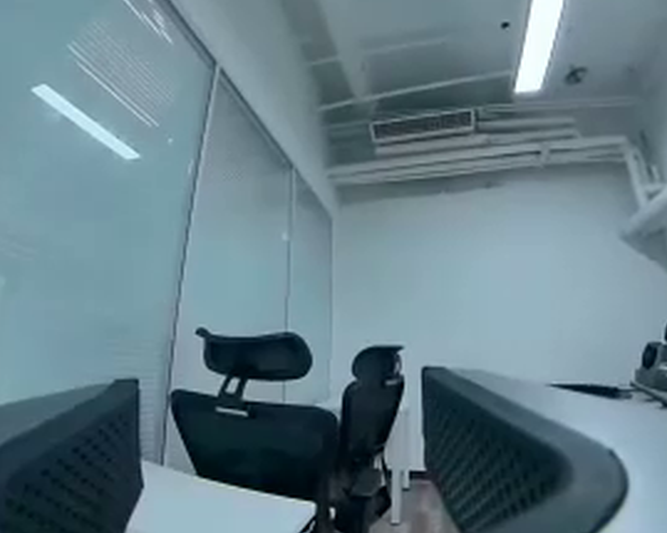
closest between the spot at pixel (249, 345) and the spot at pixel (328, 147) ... spot at pixel (249, 345)
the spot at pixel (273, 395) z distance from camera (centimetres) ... 204.9
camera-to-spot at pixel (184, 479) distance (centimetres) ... 80.7
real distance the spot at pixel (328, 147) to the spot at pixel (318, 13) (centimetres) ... 125.6
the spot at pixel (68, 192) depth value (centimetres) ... 80.4
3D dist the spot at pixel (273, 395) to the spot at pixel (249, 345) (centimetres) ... 115.0
